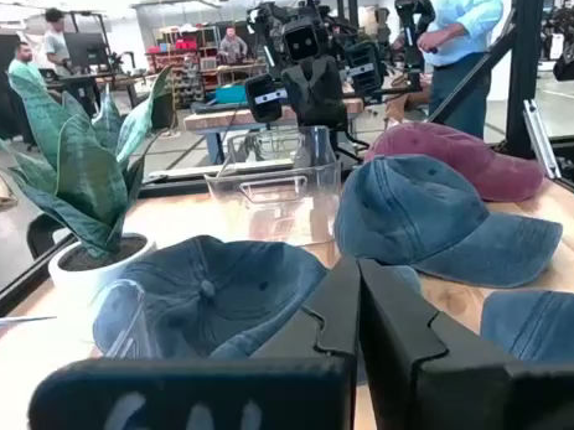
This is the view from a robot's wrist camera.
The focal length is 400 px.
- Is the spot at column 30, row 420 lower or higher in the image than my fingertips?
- Lower
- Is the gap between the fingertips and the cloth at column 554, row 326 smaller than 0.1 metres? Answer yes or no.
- No
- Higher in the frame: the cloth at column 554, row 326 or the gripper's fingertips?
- The gripper's fingertips
